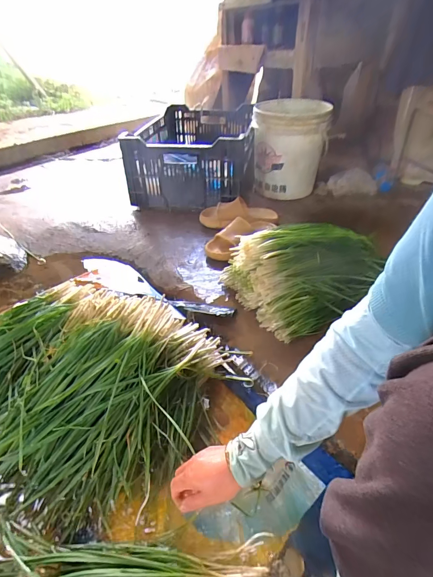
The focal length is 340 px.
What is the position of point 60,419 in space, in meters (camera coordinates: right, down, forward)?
(-0.262, 0.221, 0.539)

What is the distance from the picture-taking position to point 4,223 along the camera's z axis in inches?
46.38

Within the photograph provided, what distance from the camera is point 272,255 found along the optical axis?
716mm

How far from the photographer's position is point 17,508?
1.544 feet

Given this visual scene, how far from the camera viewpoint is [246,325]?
77.2 centimetres

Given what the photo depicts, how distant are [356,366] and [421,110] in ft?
4.373

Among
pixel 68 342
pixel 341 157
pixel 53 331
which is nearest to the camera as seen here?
pixel 68 342

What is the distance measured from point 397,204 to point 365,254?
582 mm

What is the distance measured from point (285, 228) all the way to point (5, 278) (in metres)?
0.800

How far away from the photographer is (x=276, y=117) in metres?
1.171

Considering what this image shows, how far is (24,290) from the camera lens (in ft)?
3.037

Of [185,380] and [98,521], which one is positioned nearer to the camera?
[98,521]

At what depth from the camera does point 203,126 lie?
169.0 cm

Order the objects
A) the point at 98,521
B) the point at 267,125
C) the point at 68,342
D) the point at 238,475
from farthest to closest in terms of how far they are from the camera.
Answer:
1. the point at 267,125
2. the point at 68,342
3. the point at 98,521
4. the point at 238,475

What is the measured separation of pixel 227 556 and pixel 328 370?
30.5 centimetres

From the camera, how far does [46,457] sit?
51.9 centimetres

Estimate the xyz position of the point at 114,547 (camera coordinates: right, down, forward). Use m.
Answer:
(-0.141, 0.360, 0.430)

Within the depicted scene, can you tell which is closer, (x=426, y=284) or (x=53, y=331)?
(x=426, y=284)

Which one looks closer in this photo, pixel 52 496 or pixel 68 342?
pixel 52 496

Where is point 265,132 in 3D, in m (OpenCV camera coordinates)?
(0.165, -0.525, 1.225)

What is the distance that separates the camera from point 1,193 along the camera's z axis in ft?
4.846

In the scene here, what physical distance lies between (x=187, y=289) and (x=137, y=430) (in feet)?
1.379

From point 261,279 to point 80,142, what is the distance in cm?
199.8
